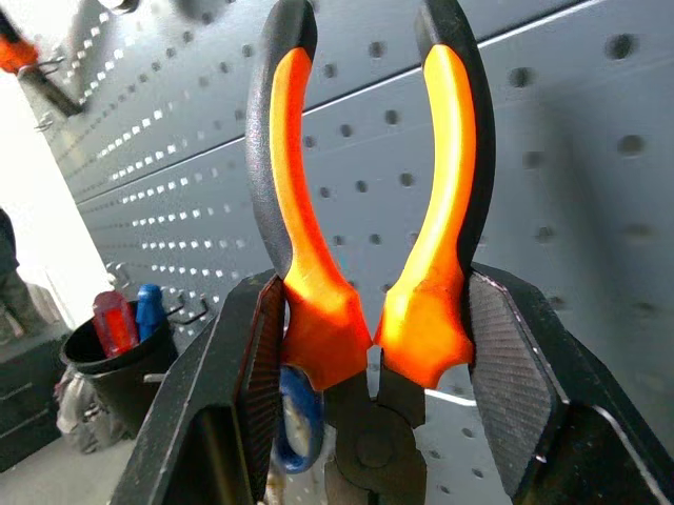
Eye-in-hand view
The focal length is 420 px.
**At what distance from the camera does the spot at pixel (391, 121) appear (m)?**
About 0.159 metres.

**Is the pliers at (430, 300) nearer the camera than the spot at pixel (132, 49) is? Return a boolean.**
True

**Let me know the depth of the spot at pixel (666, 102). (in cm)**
I'd say 10.1 centimetres.

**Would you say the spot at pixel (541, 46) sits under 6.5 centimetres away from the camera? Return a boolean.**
False

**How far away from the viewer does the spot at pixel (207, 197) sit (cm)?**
Its depth is about 28.0 centimetres.

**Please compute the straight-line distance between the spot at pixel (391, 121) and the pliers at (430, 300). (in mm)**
Around 98 millimetres, point to point.

